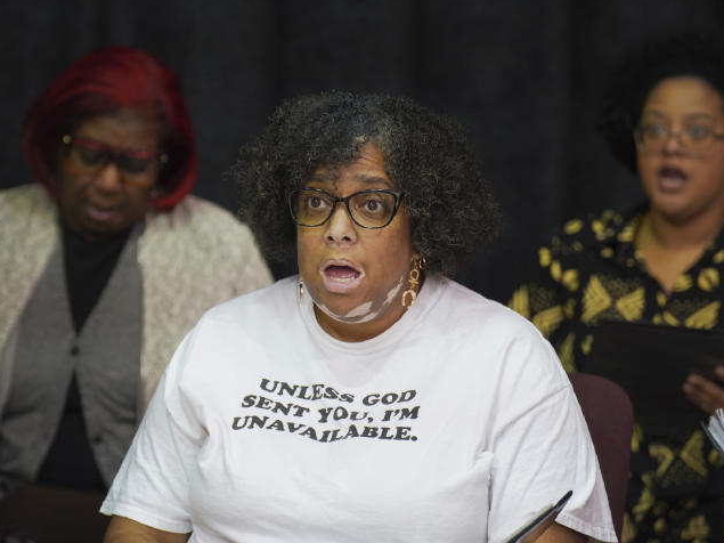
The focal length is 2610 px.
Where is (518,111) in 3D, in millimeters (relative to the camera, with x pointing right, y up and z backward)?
(428, 439, -7157)

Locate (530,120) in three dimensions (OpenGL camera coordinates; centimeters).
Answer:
(46, 41, -714)

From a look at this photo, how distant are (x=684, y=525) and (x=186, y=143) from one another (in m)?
1.47

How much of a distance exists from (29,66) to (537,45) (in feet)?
4.55

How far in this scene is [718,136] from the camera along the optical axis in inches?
234

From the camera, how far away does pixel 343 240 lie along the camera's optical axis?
3.94 m

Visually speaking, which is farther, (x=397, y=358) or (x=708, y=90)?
(x=708, y=90)

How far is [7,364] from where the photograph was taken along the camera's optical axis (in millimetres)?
5688

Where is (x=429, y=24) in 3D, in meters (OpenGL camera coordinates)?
(0.19, 0.69, -7.26)

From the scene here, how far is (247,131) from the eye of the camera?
23.4ft

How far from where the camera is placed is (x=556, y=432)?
375 centimetres

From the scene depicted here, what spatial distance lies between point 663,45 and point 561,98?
0.88 metres

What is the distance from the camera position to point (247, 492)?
377 cm

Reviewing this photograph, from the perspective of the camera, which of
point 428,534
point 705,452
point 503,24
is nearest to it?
point 428,534

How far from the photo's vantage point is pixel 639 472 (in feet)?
18.1

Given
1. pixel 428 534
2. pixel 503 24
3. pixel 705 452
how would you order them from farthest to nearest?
pixel 503 24 > pixel 705 452 > pixel 428 534

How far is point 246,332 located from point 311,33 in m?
3.15

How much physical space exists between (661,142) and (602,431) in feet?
5.92

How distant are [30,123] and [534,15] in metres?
1.74

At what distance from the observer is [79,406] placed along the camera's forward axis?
5693 mm

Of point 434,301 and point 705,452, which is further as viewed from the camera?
point 705,452

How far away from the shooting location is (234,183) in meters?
4.53
